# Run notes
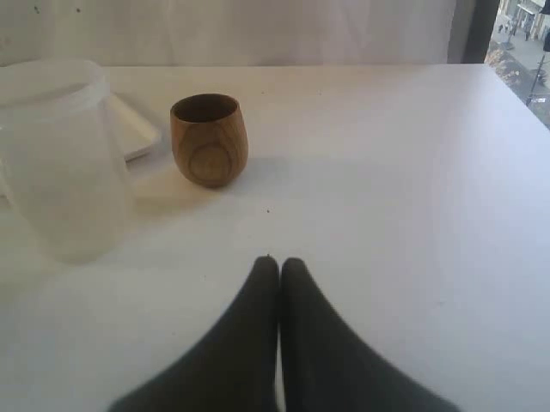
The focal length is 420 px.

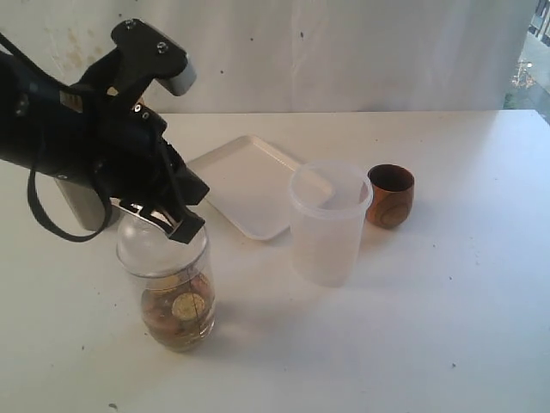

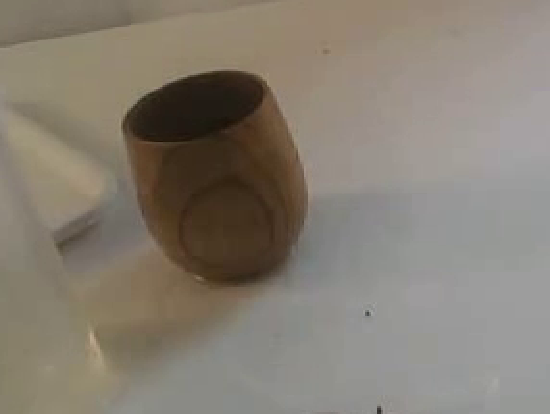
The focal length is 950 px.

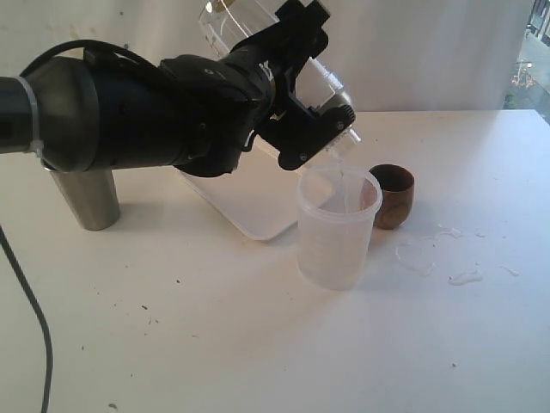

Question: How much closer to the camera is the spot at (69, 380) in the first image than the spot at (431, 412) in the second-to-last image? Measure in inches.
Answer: 2.9

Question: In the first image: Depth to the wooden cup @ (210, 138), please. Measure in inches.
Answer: 16.5

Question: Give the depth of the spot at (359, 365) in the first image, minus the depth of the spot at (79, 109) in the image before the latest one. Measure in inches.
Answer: -25.4

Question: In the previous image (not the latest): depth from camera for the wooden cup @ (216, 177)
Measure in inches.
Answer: 16.9

